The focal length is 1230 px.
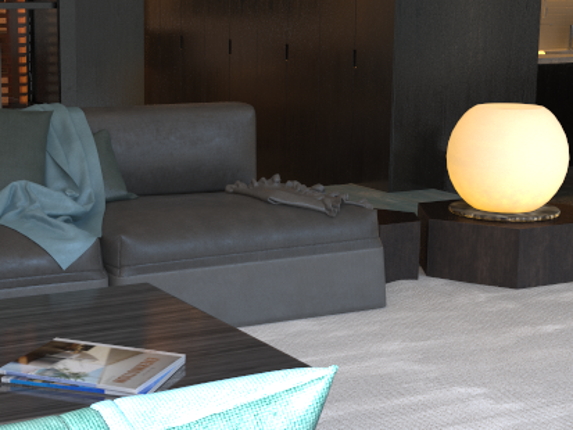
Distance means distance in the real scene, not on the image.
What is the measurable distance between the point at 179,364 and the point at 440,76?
4.52 metres

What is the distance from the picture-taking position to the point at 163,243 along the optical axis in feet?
12.8

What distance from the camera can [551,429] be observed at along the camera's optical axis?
3239mm

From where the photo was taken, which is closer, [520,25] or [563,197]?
[520,25]

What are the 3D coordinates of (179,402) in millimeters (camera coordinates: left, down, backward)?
(84, 149, -968)

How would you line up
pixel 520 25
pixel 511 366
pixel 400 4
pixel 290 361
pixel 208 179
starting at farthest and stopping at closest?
pixel 520 25
pixel 400 4
pixel 208 179
pixel 511 366
pixel 290 361

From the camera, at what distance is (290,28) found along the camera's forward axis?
7571mm

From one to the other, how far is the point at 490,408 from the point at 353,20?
13.0ft

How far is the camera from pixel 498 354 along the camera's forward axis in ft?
12.7

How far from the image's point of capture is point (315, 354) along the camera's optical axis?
381 cm

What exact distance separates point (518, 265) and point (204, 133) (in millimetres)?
1262

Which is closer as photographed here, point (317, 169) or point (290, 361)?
point (290, 361)

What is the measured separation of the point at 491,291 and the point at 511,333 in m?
0.56

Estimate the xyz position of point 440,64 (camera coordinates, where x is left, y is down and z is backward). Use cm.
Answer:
(-83, -82, -687)

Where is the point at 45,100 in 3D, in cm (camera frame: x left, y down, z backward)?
(122, -58, -613)

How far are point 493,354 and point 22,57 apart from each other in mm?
3306

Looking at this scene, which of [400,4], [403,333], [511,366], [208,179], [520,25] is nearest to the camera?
[511,366]

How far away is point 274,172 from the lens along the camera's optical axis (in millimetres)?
7882

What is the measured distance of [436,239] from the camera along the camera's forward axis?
4.82 meters

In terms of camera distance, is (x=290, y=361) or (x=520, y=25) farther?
(x=520, y=25)

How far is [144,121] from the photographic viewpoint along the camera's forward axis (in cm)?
444

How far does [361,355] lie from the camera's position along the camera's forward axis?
3811 mm

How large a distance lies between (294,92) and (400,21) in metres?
1.09
